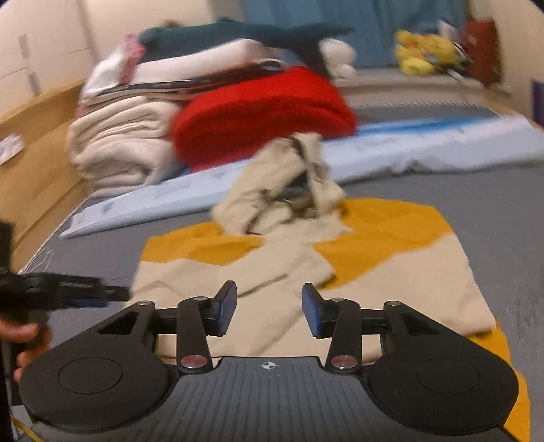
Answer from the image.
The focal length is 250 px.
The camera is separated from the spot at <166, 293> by 40.6 cm.
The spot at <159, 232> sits 61.9 cm from the camera.
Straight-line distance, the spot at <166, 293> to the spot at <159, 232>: 26.1 cm.
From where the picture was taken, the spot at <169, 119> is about 78.9 cm away.
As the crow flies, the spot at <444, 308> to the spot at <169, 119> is 92.7 cm.
